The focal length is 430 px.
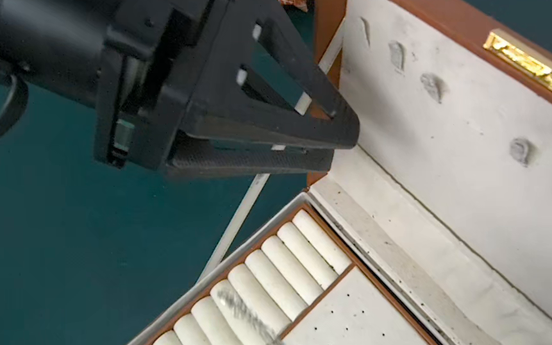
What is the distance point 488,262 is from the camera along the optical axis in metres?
0.239

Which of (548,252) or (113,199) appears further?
(113,199)

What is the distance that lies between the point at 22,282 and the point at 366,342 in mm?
323

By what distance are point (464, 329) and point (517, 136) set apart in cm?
14.1

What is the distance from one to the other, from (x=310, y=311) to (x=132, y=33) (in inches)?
8.23

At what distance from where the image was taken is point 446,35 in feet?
0.568

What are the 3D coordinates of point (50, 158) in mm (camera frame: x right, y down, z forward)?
(-232, -14, 503)

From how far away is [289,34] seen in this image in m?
0.180

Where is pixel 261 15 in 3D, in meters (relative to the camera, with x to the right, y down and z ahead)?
(-0.004, -0.057, 0.172)

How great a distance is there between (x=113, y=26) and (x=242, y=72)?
4.5 centimetres

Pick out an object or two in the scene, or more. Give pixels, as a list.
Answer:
- jewelry chain [260, 327]

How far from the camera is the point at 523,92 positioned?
16.8 cm

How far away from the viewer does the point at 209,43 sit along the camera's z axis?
6.19 inches

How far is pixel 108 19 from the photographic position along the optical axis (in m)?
0.159

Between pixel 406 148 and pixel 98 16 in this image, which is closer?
pixel 98 16

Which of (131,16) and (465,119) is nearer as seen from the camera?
(131,16)

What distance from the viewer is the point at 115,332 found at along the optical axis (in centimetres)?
38.7

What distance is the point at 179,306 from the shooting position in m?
0.317
